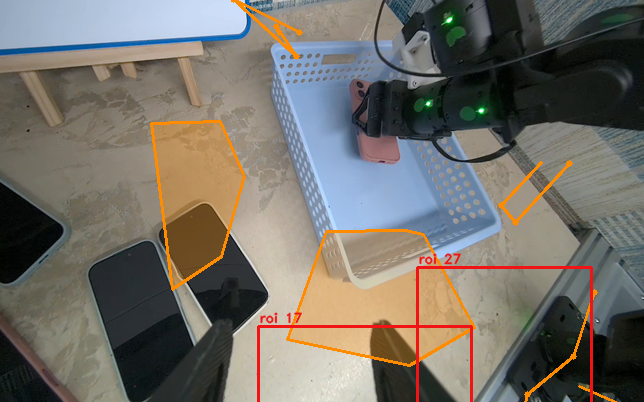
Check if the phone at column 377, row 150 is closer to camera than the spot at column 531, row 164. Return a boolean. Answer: true
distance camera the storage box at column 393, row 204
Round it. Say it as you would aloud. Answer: forty centimetres
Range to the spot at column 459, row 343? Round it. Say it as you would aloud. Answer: thirty-six centimetres
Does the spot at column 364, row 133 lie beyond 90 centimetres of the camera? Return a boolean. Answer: false
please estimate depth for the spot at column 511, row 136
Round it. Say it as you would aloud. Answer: twenty-three centimetres
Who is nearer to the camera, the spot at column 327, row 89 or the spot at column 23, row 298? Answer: the spot at column 23, row 298
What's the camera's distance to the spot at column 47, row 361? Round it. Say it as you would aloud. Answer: twenty-one centimetres
